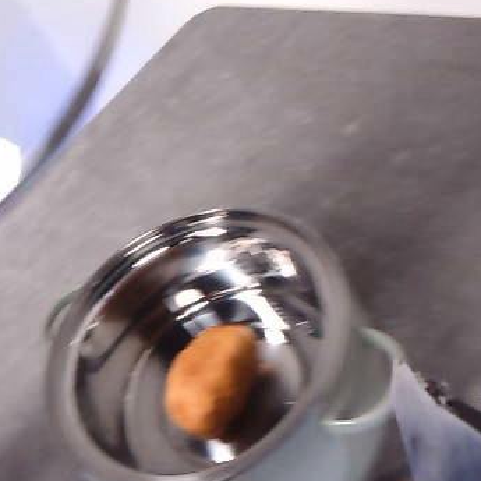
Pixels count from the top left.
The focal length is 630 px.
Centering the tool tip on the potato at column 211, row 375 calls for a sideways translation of 2.1 cm right.
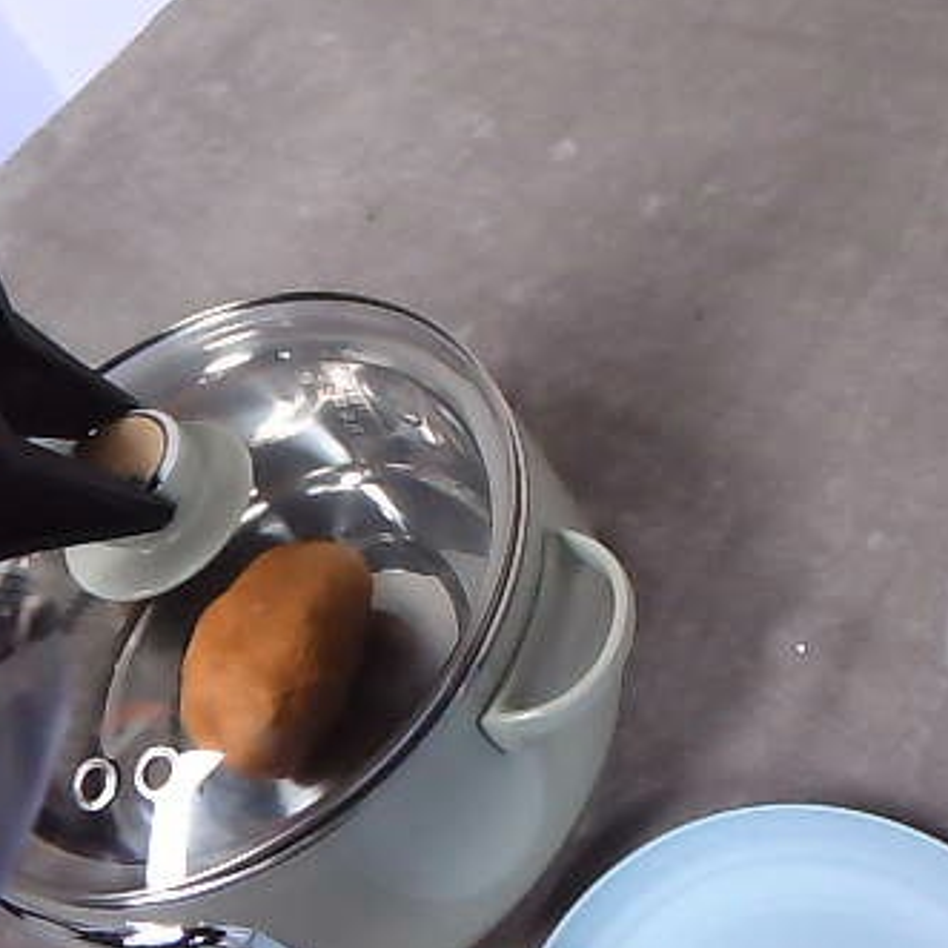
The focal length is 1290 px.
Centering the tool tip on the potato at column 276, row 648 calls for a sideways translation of 8.9 cm left.
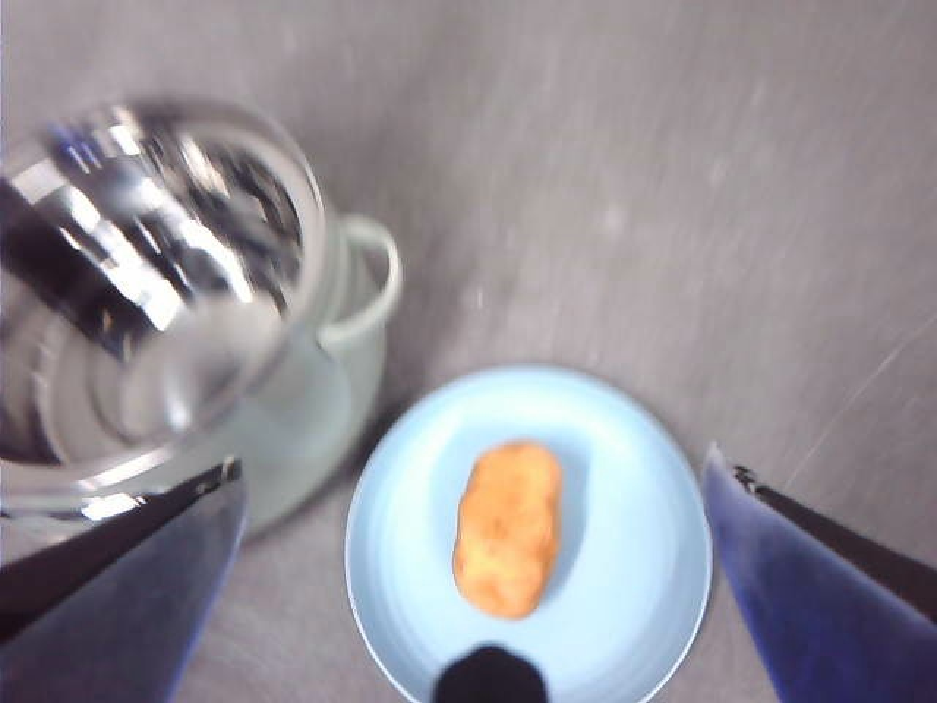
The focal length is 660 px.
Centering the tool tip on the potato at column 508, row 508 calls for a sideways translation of 1.5 cm right.
